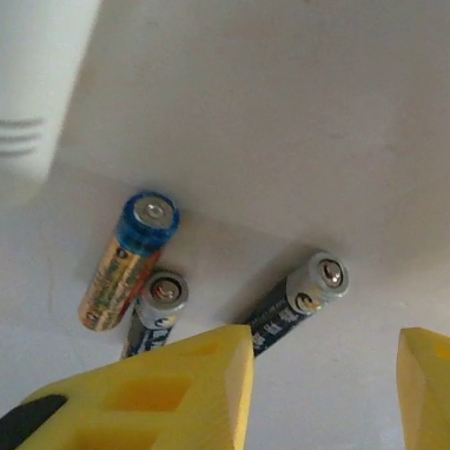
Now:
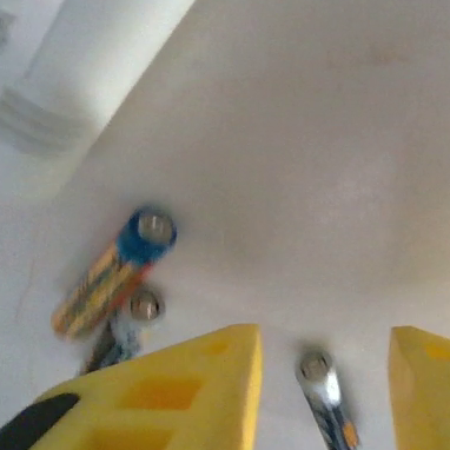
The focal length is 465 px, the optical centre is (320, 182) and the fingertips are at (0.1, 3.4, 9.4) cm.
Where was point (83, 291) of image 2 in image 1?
[98, 284]
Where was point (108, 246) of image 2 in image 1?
[112, 237]
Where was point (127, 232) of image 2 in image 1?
[124, 222]
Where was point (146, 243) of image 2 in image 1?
[146, 229]
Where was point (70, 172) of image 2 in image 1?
[42, 171]
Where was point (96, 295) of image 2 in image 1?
[111, 286]
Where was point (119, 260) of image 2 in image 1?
[123, 251]
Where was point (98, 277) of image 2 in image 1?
[108, 269]
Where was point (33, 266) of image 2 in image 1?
[49, 263]
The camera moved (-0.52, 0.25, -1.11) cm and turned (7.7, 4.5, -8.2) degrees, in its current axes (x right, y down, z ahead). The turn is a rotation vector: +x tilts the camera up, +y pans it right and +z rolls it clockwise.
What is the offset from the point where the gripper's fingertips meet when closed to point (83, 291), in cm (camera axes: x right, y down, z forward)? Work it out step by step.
Match in image 1: (98, 284)
Lens distortion: small
With the camera's turn undone = (98, 284) rotated by (-7.7, -4.5, 8.2) degrees = (24, 319)
Disparity in x = 24 - 83 = -59 px
Pixels from centre = 24 - 320 = -296 px
Depth = (focal length × move right - pixels from centre × move ahead) / disparity = (465 × (-0.52) - (-296) × (-1.11)) / (-59) = (-241.8 - 328.56) / (-59) = -570.36 / (-59) = 9.7 cm
Right of the camera = (x - centre x) × depth / focal length = (83 - 320) × 9.7 / 465 = -4.9 cm
Down from the camera = (y - centre y) × depth / focal length = (291 - 182) × 9.7 / 465 = 2.3 cm
Offset = (right, down, depth) - fingertips = (-4.9, 2.3, 9.7) - (0.1, 3.4, 9.4) = (-5.0, -1.1, 0.3) cm
Between the fingers? no
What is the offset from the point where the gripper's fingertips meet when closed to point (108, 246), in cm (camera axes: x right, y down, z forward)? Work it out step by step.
Match in image 1: (112, 237)
Lens distortion: small
With the camera's turn undone = (112, 237) rotated by (-7.7, -4.5, 8.2) degrees = (51, 270)
Disparity in x = 51 - 108 = -57 px
Pixels from centre = 51 - 320 = -269 px
Depth = (focal length × move right - pixels from centre × move ahead) / disparity = (465 × (-0.52) - (-269) × (-1.11)) / (-57) = (-241.8 - 298.59) / (-57) = -540.39 / (-57) = 9.5 cm
Right of the camera = (x - centre x) × depth / focal length = (108 - 320) × 9.5 / 465 = -4.3 cm
Down from the camera = (y - centre y) × depth / focal length = (246 - 182) × 9.5 / 465 = 1.3 cm
Offset = (right, down, depth) - fingertips = (-4.3, 1.3, 9.5) - (0.1, 3.4, 9.4) = (-4.4, -2.1, 0.1) cm
Between the fingers? maybe
